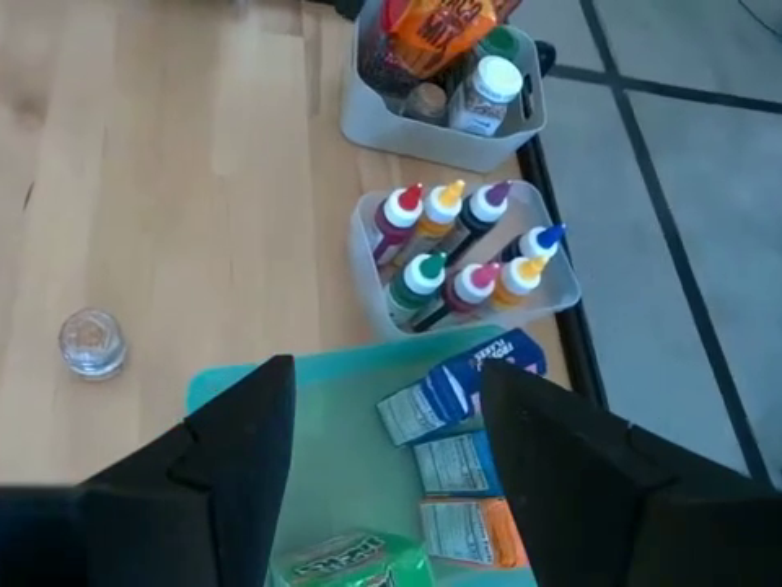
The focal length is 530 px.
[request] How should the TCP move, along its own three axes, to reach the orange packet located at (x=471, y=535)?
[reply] You'd move 7.0cm right, 20.7cm down and 16.2cm forward.
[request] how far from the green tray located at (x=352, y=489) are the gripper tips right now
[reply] Around 32.9cm, I'd say.
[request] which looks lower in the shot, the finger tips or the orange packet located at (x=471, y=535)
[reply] In the shot, the orange packet located at (x=471, y=535) appears lower than the finger tips.
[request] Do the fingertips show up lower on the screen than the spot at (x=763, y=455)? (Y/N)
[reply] N.
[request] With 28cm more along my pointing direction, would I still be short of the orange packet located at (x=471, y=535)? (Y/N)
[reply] N
